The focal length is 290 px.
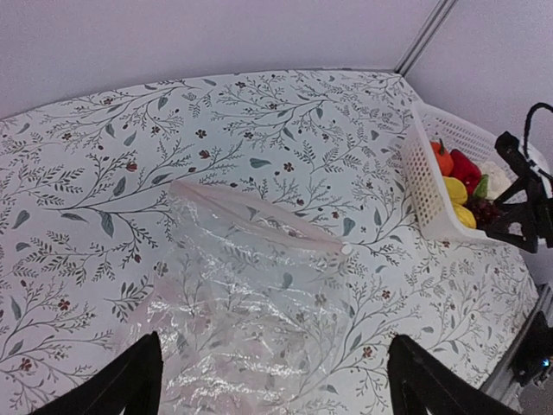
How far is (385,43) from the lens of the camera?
64.3cm

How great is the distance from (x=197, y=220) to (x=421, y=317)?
0.349m

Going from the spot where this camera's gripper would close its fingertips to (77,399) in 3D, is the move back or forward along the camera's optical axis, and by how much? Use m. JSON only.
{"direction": "back", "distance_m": 0.043}

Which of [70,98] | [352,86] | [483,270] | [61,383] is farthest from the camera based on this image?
[352,86]

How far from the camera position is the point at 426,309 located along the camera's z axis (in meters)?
0.389

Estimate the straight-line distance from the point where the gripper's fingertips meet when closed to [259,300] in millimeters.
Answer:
250

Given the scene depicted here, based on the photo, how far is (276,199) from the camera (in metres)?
0.409

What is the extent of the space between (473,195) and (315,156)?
34.3 centimetres

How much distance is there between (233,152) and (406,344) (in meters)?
0.381

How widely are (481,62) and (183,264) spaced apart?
78.9 cm

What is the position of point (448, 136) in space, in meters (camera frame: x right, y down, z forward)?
(0.349, -0.136, 0.511)

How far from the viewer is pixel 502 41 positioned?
1.580 feet

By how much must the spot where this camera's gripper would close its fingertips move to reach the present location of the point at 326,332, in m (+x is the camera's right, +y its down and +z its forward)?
(0.064, 0.106, 0.242)

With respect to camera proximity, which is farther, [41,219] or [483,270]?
[483,270]

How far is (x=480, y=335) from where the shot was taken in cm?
39.2

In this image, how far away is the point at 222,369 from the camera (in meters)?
0.284

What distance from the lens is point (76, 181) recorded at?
336 millimetres

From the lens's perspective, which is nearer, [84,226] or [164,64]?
[84,226]

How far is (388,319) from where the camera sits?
1.199 feet

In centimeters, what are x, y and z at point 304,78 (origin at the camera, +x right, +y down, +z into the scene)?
(6.3, -26.1, 57.3)

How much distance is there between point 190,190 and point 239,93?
219 mm

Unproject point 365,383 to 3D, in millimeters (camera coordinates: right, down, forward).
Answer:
(116, 227, 314)

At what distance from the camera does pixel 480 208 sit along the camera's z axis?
461mm

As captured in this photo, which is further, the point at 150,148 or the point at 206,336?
the point at 150,148

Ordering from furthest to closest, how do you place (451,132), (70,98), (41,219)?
(451,132)
(70,98)
(41,219)

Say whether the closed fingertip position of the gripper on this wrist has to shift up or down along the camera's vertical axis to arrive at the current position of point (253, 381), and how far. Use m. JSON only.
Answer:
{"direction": "down", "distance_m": 0.145}

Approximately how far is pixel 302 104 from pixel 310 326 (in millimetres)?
385
